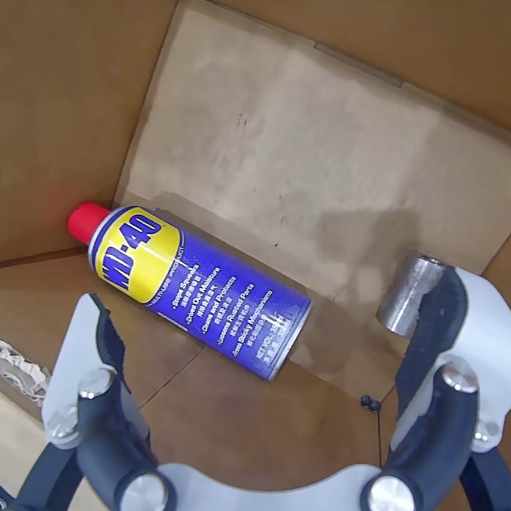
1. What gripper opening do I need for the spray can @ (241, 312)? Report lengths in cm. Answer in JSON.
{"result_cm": 6.1}
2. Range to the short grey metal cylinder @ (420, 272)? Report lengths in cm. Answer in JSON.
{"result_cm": 20.0}
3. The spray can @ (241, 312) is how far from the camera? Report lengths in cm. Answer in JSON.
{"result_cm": 20.8}
